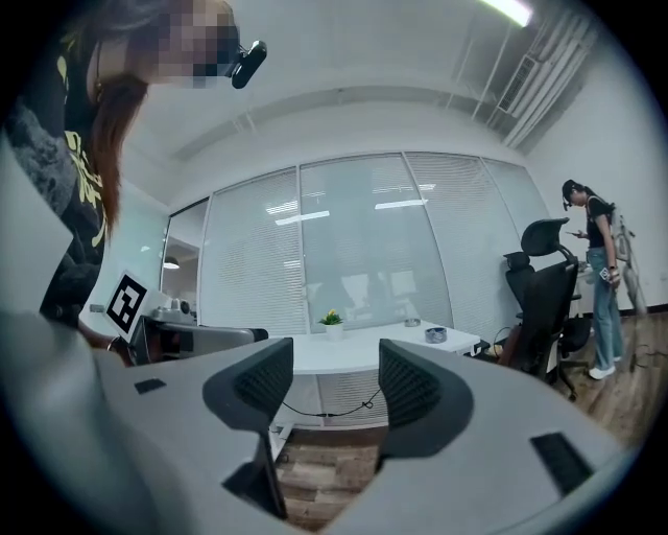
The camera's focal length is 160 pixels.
- Please tell me the depth of point 379,251 as seen from the camera. (in cm) Roughly is fine. Write numbers in words.
- one hundred eighteen centimetres
- Distance between point 379,251 and point 225,321 please
(in cm) Roughly is fine. Write numbers in words.
- one hundred forty-one centimetres
- How far back from the lens is point 341,146? (in cm) Roughly is fine. Write numbers in words.
- one hundred forty-three centimetres
- Depth of point 247,148 from the viewer? (in cm) Roughly is fine. Write numbers in words.
- one hundred sixty-one centimetres
- How far are point 341,146 and point 363,155 from each other? (in cm) Roughly is fine. Write numbers in words.
- twenty-six centimetres
- What is the distance between point 270,124 and point 247,148, measured point to point? (in cm) Roughly is fine. Write numbers in words.
- fifty-two centimetres
- Which has the larger distance to the camera, point 363,155 or point 270,124?
- point 270,124
- What's the distance from my viewpoint to point 398,269? (in cm) Roughly is fine. Write numbers in words.
- one hundred fourteen centimetres
